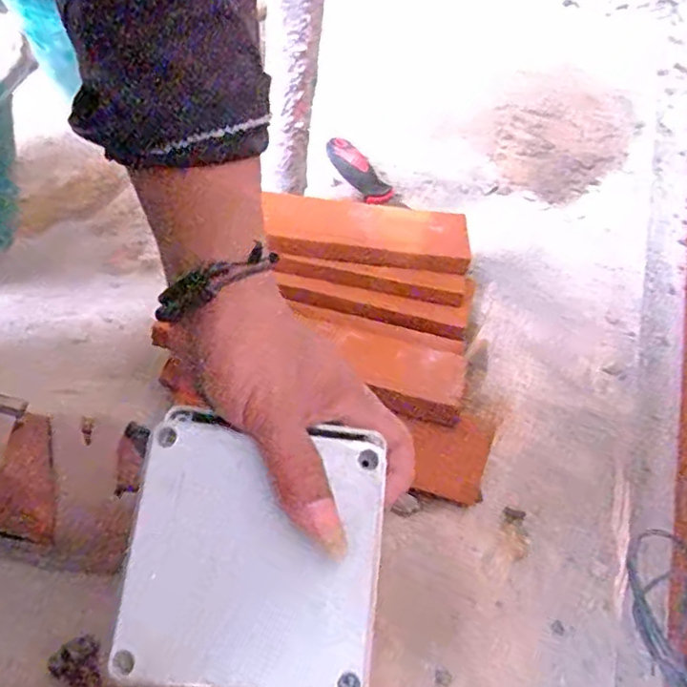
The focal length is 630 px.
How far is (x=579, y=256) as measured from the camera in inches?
25.82

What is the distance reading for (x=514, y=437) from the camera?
496 mm

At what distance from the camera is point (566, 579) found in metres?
0.429

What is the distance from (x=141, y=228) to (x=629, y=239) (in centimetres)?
51.4

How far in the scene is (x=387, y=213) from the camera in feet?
1.830

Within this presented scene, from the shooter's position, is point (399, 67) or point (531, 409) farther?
point (399, 67)

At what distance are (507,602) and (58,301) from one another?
1.464ft

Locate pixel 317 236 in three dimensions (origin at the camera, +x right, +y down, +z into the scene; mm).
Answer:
(-23, -93, 545)

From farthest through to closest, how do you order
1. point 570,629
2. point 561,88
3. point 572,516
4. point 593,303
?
point 561,88
point 593,303
point 572,516
point 570,629

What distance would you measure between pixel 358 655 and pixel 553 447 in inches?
11.70

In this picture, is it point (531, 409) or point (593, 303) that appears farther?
point (593, 303)

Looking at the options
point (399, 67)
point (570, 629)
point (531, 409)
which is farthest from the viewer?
point (399, 67)

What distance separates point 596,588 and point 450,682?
0.122 m

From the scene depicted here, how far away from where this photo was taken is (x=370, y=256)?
0.539 meters

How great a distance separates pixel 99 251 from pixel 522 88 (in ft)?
2.157

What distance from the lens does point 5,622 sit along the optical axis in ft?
1.275

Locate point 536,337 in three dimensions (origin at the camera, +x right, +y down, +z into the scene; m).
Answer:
(0.175, -0.006, 0.570)

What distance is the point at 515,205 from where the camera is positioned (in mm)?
703

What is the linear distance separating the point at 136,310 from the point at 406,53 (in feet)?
4.061

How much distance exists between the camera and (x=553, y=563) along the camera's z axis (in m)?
0.436

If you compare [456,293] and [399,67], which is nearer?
[456,293]

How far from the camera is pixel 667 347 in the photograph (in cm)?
57.5

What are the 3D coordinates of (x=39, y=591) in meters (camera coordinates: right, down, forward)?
(-0.193, 0.157, 0.400)
